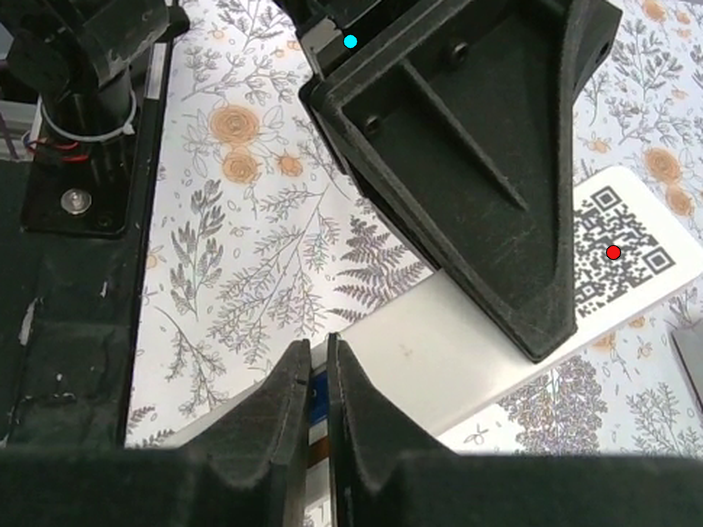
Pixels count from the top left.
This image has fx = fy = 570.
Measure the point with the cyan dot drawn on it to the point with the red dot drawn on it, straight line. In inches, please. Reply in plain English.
I'd say 3 inches.
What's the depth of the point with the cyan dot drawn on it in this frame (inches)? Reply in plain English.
It's about 6 inches away.
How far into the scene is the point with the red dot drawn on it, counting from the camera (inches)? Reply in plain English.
Close to 6 inches.
